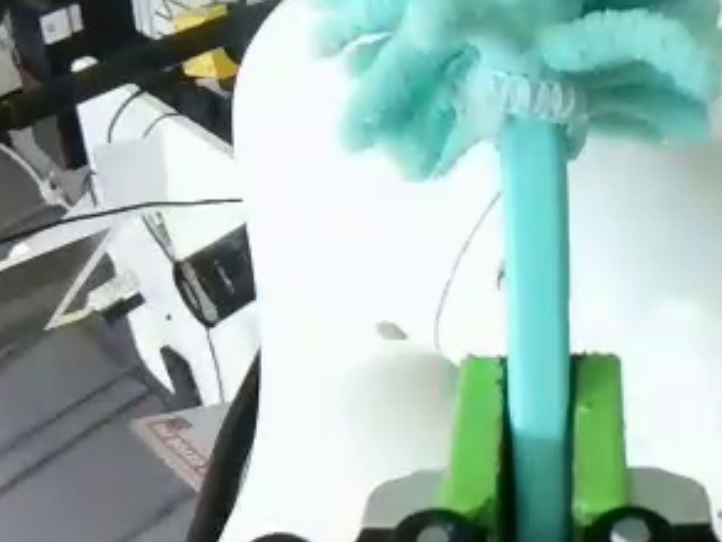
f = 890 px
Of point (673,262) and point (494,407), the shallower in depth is point (494,407).
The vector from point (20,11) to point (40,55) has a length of 18.1 centimeters.
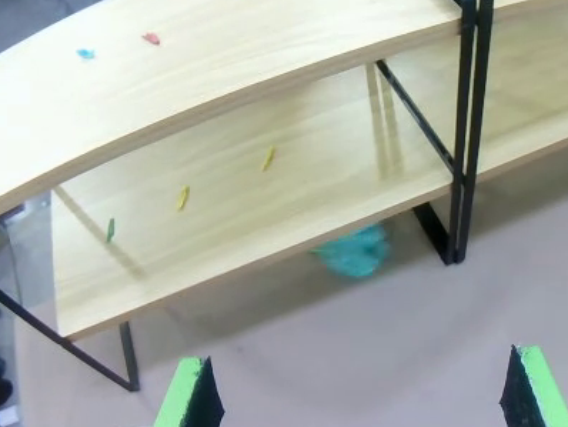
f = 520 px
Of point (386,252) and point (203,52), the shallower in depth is point (203,52).
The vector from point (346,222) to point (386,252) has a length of 16.5 centimeters.
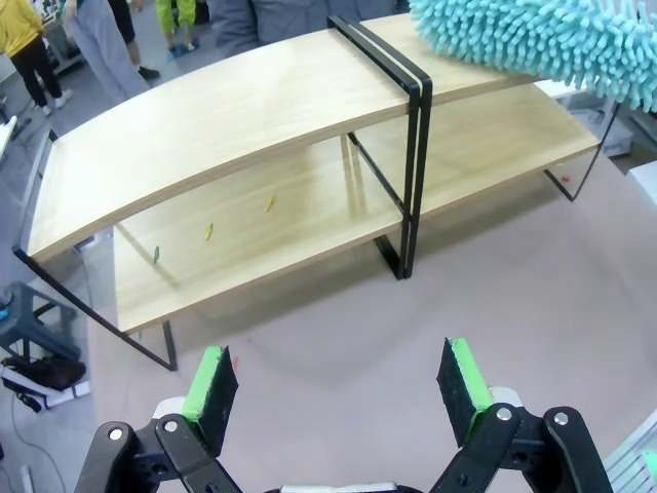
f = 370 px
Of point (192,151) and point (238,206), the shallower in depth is point (192,151).
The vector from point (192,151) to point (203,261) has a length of 19.1 centimeters.
